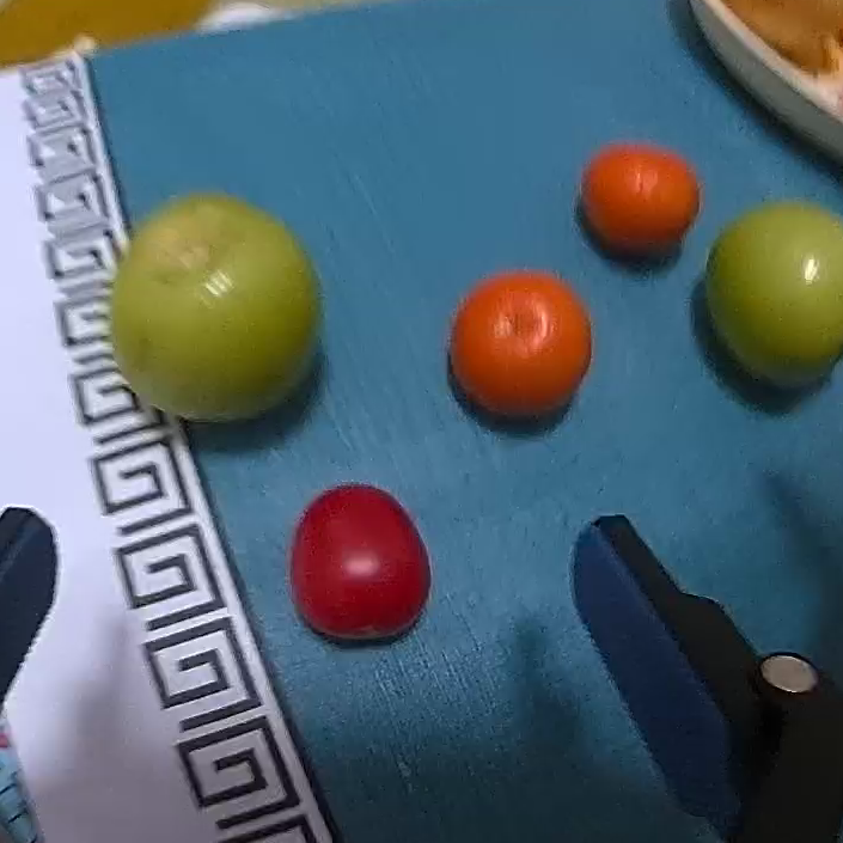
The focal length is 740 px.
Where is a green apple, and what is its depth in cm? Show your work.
Pixel: (213, 294)
Edge pixels: (214, 194), (214, 420)
Apparent size = 420 - 194 = 226 px
True size ~ 5.2 cm
Depth = focal length * true size / apparent size = 740 * 5.2 / 226 = 17.0 cm
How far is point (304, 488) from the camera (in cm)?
17.9
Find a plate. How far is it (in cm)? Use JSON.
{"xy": [811, 105], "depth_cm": 23.5}
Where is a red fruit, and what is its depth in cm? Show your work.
Pixel: (359, 563)
Edge pixels: (291, 562), (428, 562)
Apparent size = 428 - 291 = 137 px
True size ~ 2.9 cm
Depth = focal length * true size / apparent size = 740 * 2.9 / 137 = 15.7 cm
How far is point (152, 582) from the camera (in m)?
0.163
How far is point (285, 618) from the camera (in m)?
0.160
